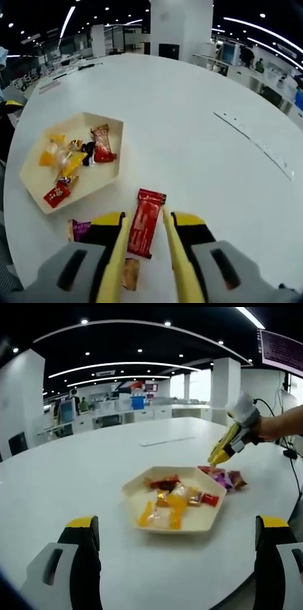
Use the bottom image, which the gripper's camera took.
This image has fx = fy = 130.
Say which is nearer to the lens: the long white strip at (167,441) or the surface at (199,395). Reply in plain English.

Out of the long white strip at (167,441) and the surface at (199,395), closest to the camera is the long white strip at (167,441).

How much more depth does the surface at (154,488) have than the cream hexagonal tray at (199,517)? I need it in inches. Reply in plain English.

The distance from the camera to the surface at (154,488) exceeds that to the cream hexagonal tray at (199,517) by 3.7 in.

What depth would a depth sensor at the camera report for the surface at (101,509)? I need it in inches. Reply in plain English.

The distance between the lens and the surface at (101,509) is 10.6 in.

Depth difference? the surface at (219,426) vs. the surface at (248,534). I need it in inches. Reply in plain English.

Depth-wise, the surface at (219,426) exceeds the surface at (248,534) by 30.3 in.

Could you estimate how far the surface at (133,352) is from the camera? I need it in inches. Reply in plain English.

The surface at (133,352) sits 146.0 in from the camera.

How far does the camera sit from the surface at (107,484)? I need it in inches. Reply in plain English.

From the look of it, the surface at (107,484) is 13.9 in from the camera.

